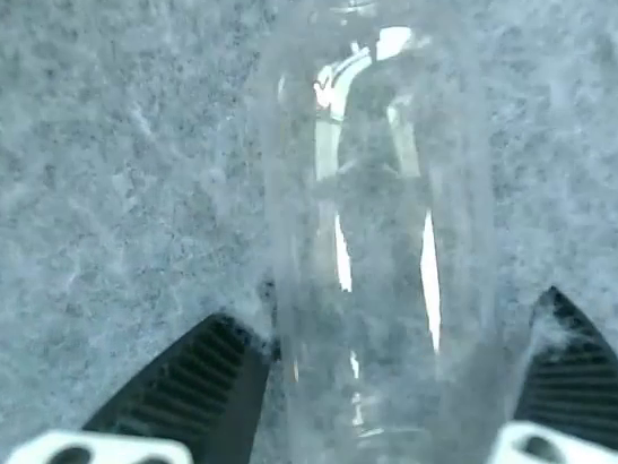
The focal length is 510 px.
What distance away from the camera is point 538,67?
112mm

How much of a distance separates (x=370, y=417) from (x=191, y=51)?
89mm

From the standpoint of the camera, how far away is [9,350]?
113mm

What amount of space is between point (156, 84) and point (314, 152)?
0.04m

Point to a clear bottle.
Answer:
[379, 288]

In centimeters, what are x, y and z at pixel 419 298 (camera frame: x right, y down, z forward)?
(2.5, 1.5, 11.4)

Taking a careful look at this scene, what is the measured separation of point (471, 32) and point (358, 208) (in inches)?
1.77

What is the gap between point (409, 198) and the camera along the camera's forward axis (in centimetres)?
11.2

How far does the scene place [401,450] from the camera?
116 millimetres

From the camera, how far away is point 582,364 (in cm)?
9.1

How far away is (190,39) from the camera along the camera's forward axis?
10.7cm

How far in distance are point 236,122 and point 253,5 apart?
2.5 cm

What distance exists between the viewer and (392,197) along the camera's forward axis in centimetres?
11.2

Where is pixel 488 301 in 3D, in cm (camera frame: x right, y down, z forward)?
(4.0, 1.6, 11.7)

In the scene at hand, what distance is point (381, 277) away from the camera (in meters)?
0.11
